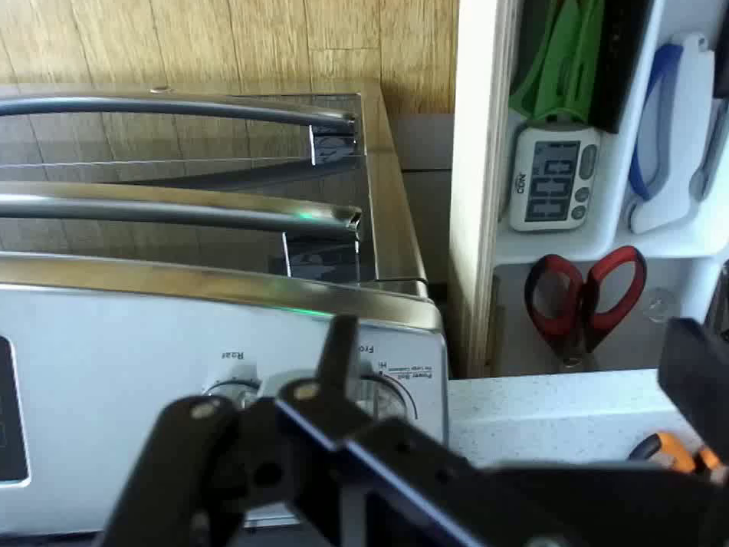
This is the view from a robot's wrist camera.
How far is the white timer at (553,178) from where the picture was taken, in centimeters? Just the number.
40.9

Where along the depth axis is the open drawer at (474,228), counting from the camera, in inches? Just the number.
15.9

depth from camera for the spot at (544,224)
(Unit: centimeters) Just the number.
42.6

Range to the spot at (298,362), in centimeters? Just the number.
31.4

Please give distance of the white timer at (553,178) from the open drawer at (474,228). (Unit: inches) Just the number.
2.8

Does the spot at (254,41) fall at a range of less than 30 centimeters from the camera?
No

